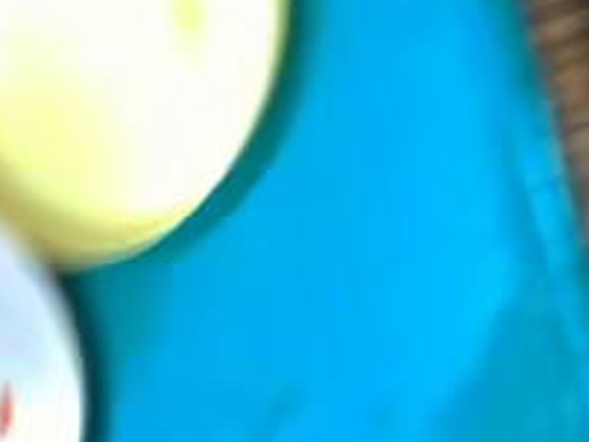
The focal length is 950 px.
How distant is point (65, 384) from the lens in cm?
40.2

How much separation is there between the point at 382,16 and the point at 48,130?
160 mm

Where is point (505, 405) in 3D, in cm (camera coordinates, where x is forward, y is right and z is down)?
(31.2, 6.9, 6.1)

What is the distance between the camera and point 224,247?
1.230 ft

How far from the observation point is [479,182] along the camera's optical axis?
0.323 m

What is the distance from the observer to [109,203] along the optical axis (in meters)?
0.396

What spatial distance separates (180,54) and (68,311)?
12.3 cm

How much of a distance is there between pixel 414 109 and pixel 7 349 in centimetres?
21.5

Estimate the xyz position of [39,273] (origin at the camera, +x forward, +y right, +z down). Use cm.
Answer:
(40.9, -11.1, 2.3)

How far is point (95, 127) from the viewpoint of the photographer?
1.333 ft

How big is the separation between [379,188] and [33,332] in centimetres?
17.3

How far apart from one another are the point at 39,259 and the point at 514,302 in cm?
21.0

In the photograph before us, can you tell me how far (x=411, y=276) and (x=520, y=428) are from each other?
63 millimetres

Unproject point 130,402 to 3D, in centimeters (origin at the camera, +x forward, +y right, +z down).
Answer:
(39.5, -7.0, 7.7)

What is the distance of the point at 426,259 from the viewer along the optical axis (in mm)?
331

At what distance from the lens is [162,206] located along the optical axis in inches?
14.89

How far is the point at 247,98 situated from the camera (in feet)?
1.190

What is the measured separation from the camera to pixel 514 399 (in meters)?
0.311
